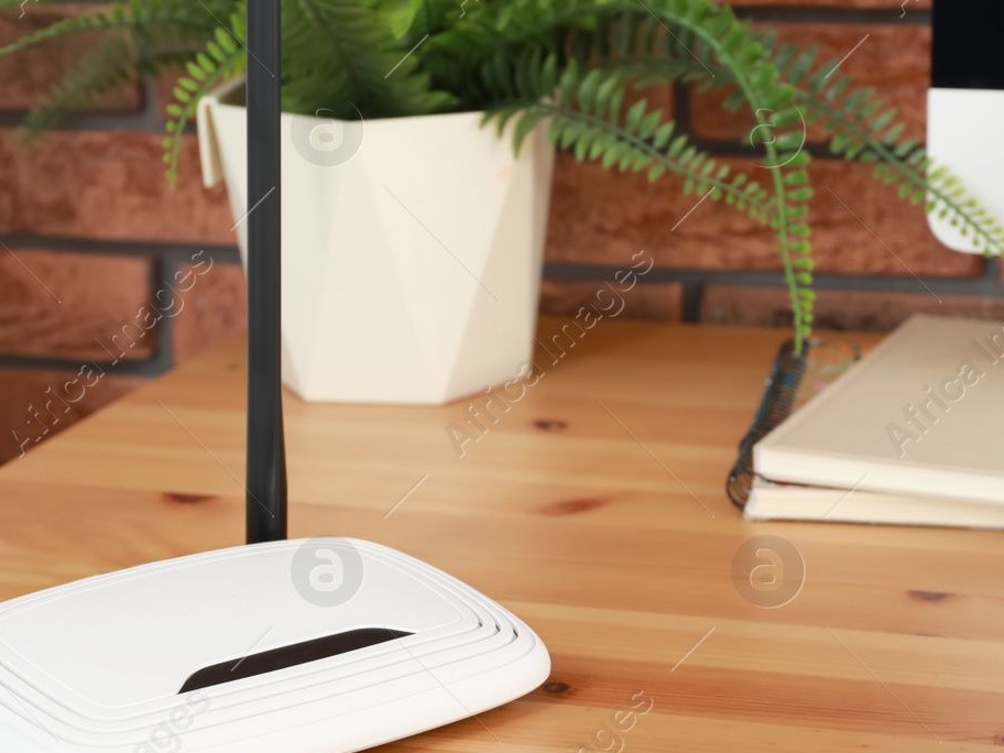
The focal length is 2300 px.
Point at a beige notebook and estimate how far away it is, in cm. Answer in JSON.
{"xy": [967, 510], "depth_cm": 77.1}
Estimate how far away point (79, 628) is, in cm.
64.5
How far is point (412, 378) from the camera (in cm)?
90.3
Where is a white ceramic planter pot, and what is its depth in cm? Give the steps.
Pixel: (397, 249)
Edge pixels: (204, 101), (531, 351)
Apparent span = sqrt((531 - 204)**2 + (351 - 101)**2) = 412 px
True span ~ 15.9 cm
Distance from the camera = focal length * true span / apparent span = 2300 * 15.9 / 412 = 88.8 cm
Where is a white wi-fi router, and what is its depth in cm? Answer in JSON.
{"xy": [174, 621], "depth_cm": 64.8}
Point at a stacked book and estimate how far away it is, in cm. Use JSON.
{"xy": [1002, 427], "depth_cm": 80.9}
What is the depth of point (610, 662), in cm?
67.5
